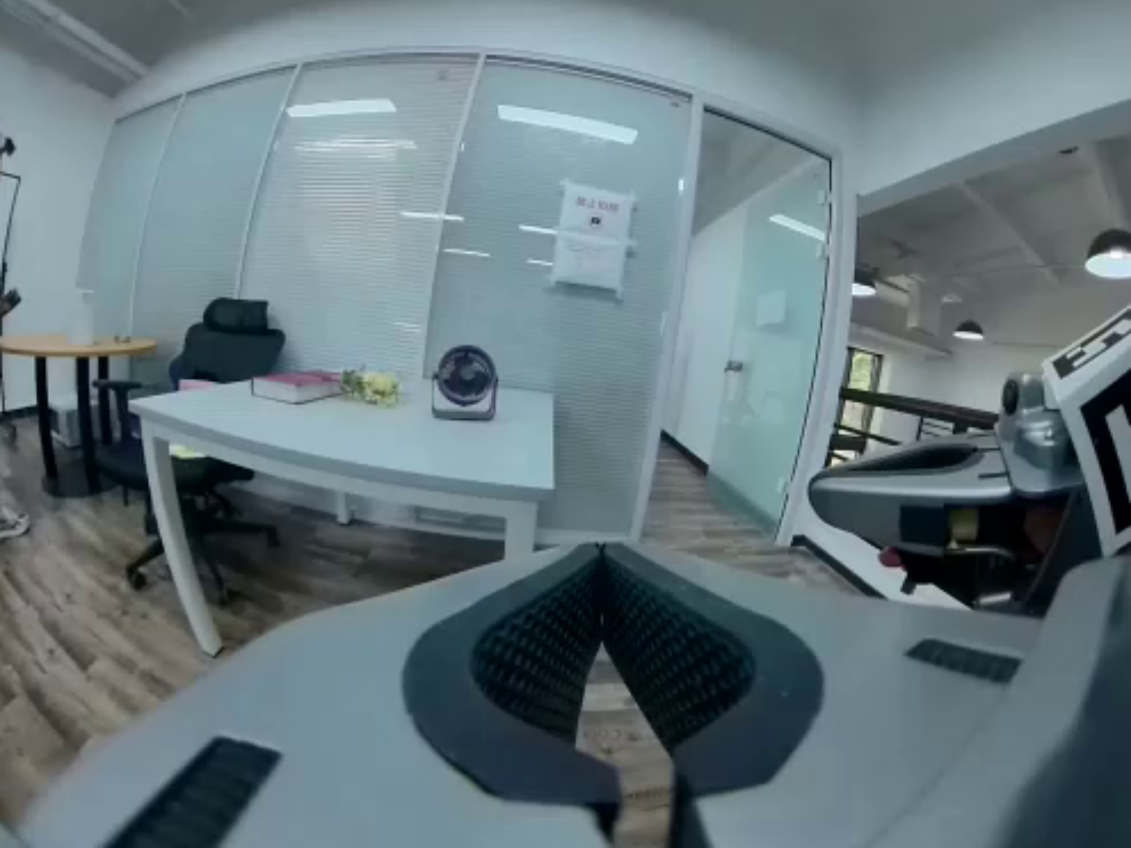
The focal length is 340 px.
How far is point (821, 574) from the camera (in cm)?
155.3
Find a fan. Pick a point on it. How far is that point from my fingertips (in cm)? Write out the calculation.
Where the fingertips would meet: at (622, 541), depth: about 11.0 cm
Fan: at (464, 382), depth: about 87.1 cm
Forward = object depth - fingertip depth = 87.1 - 11.0 = 76.1 cm
Right of the fingertips: about -35.8 cm
Down from the fingertips: about -5.5 cm
Distance = sqrt(forward^2 + right^2 + down^2) = sqrt(76.1^2 + (-35.8)^2 + (-5.5)^2) = 84.3 cm
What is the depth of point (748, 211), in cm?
255.7
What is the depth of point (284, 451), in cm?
48.0
